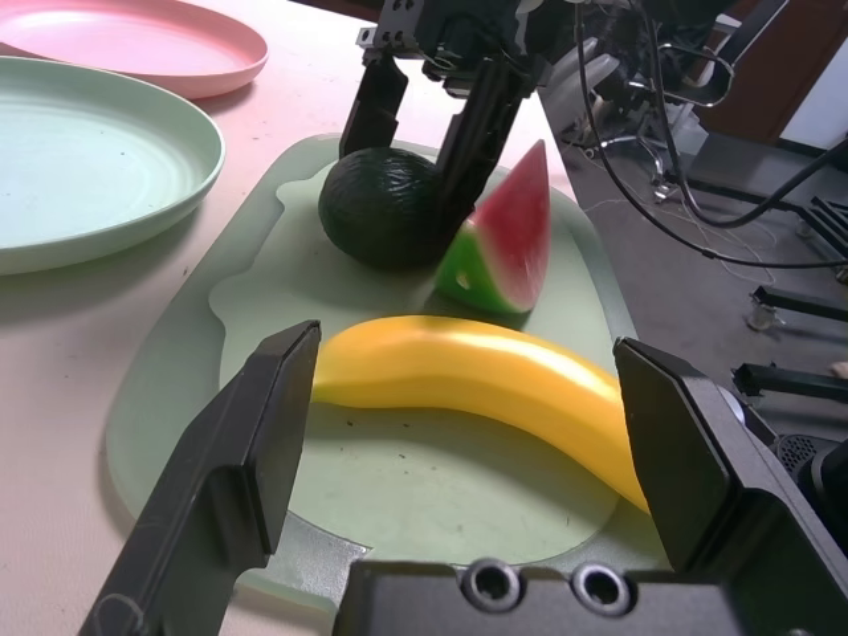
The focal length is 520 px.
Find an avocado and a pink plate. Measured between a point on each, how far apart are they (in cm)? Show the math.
Avocado: at (378, 202), depth: about 23.6 cm
Pink plate: at (190, 49), depth: about 43.2 cm
Difference in the image plane: about 24.6 cm
Depth difference = 43.2 - 23.6 = 19.6 cm
Total distance = sqrt(difference in the image plane^2 + depth difference^2) = sqrt(24.6^2 + 19.6^2) = 31.5 cm
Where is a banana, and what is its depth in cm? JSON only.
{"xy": [501, 374], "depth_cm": 19.0}
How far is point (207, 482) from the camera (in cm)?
7.5
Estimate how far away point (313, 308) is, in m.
0.24
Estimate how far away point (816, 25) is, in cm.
289.1
